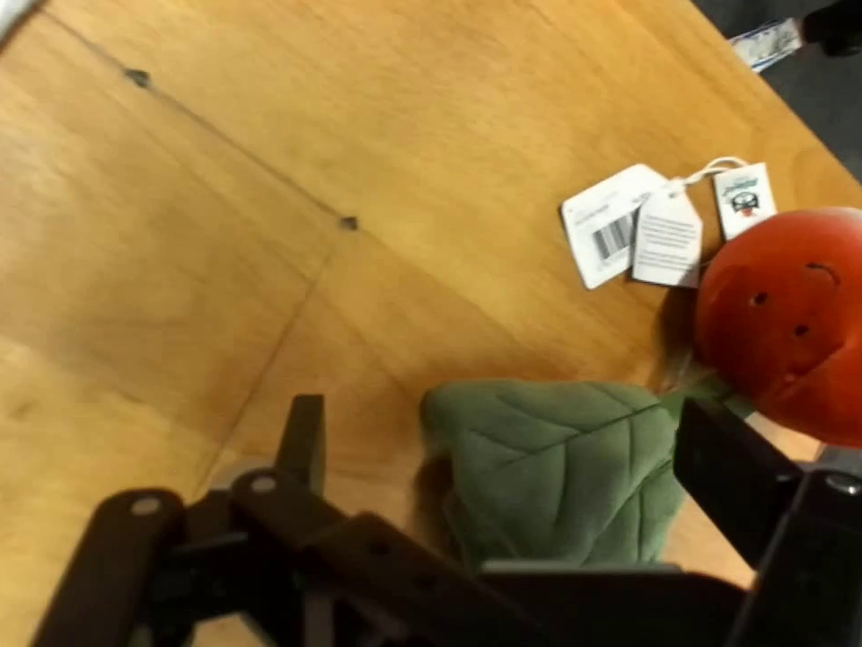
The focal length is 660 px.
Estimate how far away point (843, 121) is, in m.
1.359
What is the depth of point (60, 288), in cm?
16.7
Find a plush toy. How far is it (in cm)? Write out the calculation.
Position in the image: (826, 288)
Opposite edges: (823, 209), (823, 440)
Span in pixels = 440 − 209 = 231 px
Physical span ≈ 7.0 cm
Distance = focal length × physical span / span in pixels = 660 × 7.0 / 231 = 20.0 cm
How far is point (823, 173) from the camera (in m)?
0.268
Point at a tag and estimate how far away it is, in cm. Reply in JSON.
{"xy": [598, 209], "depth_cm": 22.8}
